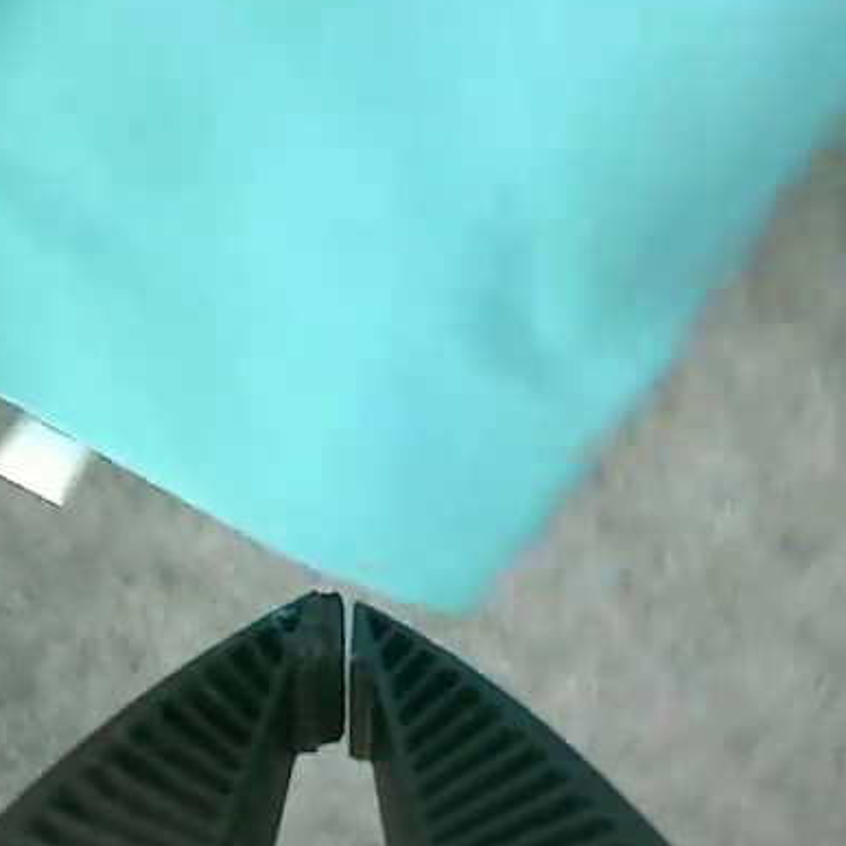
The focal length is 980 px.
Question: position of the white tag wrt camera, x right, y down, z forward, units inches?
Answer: [-3.2, 0.0, 8.4]

